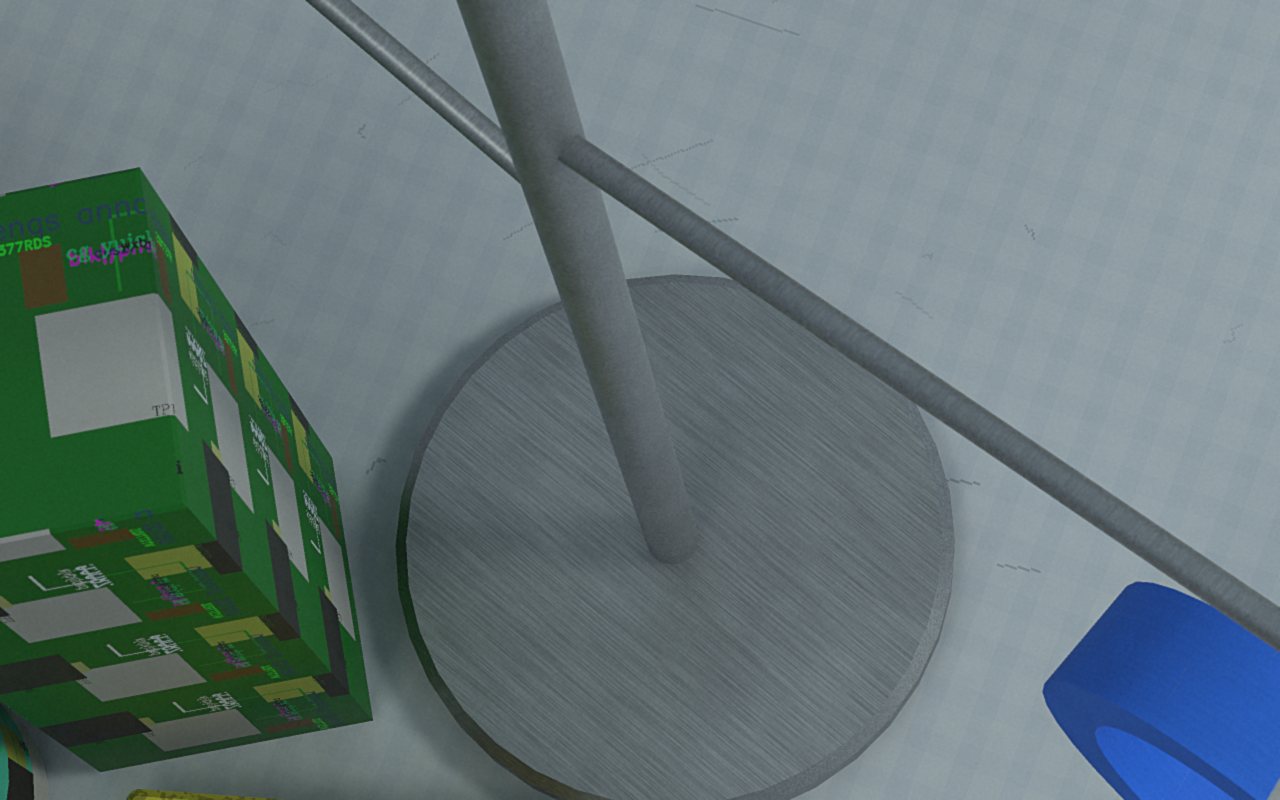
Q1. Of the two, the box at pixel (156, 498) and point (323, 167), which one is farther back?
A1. Point (323, 167).

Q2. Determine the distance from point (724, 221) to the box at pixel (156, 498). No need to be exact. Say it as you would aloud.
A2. Twenty-seven centimetres.

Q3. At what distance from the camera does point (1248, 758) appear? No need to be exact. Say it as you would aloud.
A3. Fifty-nine centimetres.

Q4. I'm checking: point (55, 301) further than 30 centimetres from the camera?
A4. Yes.

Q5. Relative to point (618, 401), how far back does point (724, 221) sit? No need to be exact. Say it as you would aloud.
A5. Eighteen centimetres.

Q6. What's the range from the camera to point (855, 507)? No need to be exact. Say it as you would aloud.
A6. Eighty-three centimetres.

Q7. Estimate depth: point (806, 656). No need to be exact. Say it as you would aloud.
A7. Eighty-two centimetres.

